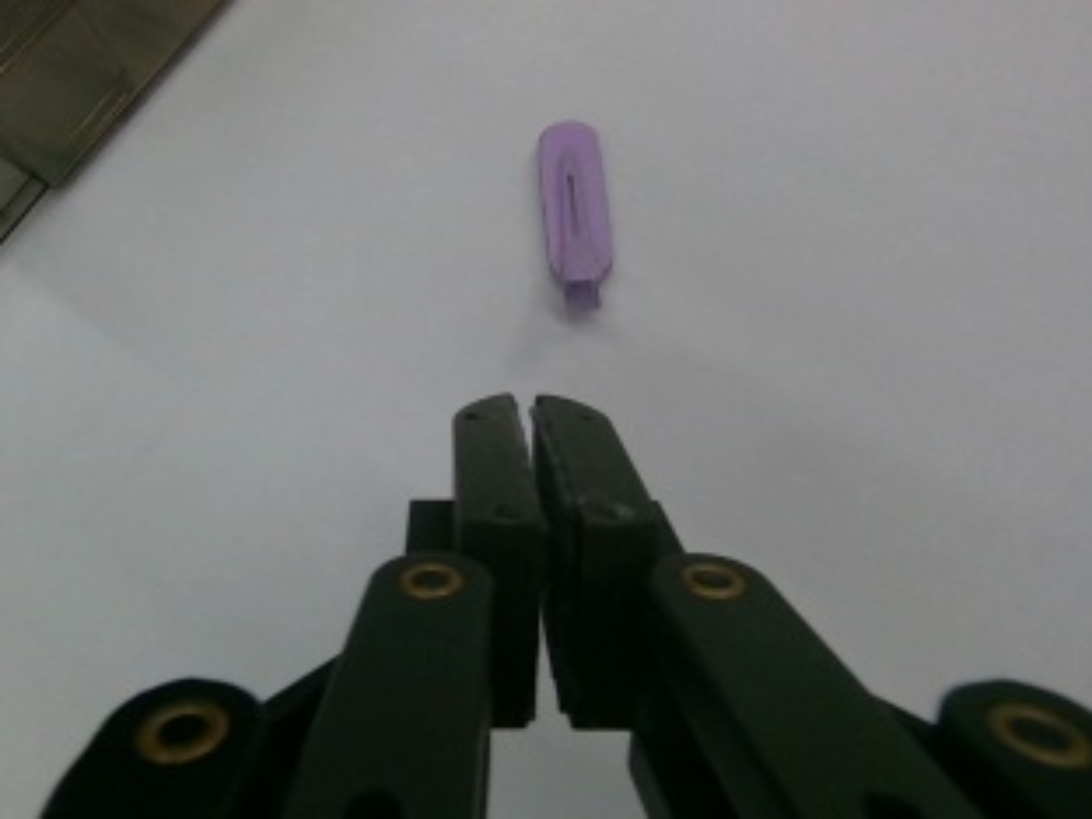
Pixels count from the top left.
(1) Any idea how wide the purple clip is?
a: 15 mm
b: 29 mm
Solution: a
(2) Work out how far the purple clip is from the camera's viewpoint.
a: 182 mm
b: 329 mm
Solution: a
